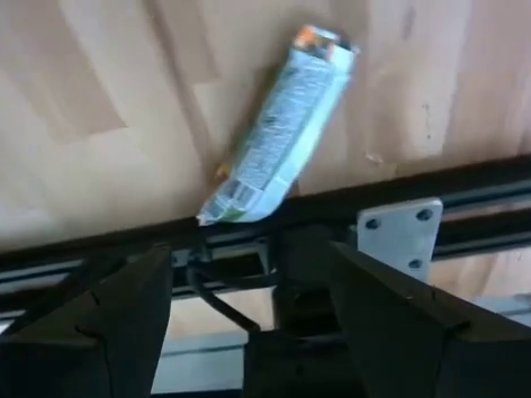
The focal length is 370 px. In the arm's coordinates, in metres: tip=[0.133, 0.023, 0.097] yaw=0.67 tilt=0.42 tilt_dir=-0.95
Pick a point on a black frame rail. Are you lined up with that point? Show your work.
Black frame rail: pixel (496, 223)
Where the gripper would land: (249, 85)
Offset right in the picture ≈ 0.171 m
Offset up in the picture ≈ -0.093 m
Picture right, in the arm's axes = (cos(yaw), sin(yaw)) = (cos(0.67), sin(0.67)) = (0.784, 0.621)
Picture up, in the arm's axes = (-sin(yaw), cos(yaw)) = (-0.621, 0.784)
Move = offset right · picture right + offset up · picture up = 0.171 · (0.784, 0.621) + (-0.093) · (-0.621, 0.784) = (0.192, 0.033) m
New position = tip + move = (0.133, 0.023) + (0.192, 0.033) = (0.325, 0.056) m
Length of the move = √(0.192² + 0.033²) = 0.195 m
Lined up (within 0.02 m)? 0.195 ≥ 0.02, so no
